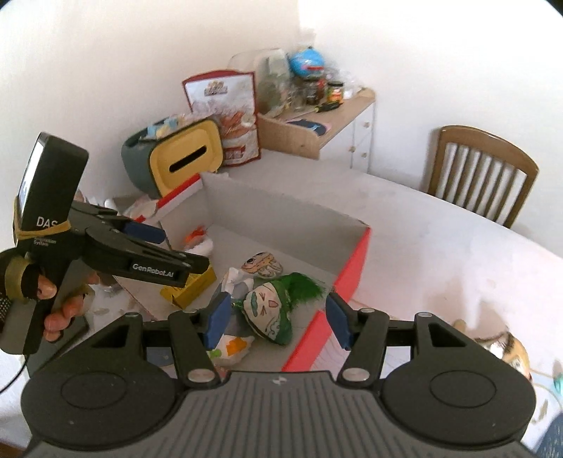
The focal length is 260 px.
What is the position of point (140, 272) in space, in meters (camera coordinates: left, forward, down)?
(0.097, 0.166, 0.026)

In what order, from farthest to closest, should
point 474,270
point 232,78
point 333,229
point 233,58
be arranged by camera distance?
point 233,58, point 232,78, point 474,270, point 333,229

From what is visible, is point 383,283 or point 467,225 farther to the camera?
point 467,225

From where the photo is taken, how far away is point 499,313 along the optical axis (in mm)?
281

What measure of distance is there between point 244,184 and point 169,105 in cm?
42.5

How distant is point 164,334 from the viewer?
0.270 ft

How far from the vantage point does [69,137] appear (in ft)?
1.31

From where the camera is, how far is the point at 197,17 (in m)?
0.52

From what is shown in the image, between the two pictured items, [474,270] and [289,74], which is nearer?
[474,270]

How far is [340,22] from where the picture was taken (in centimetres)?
80.4

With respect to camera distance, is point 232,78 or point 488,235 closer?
point 488,235

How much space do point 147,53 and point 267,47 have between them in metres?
0.50

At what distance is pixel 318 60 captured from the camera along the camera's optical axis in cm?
88.7

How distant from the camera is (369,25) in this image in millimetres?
755

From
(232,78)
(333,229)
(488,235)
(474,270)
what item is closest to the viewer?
(333,229)

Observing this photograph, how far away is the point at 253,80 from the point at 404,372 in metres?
0.57

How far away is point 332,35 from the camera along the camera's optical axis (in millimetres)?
864

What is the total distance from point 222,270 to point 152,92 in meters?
0.49

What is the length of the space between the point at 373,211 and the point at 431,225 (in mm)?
114

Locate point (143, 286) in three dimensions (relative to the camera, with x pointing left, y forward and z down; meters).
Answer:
(0.212, 0.371, 0.079)

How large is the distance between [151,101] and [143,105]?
0.03 m

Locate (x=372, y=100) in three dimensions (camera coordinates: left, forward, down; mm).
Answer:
(-379, 926, -549)

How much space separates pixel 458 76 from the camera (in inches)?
27.37
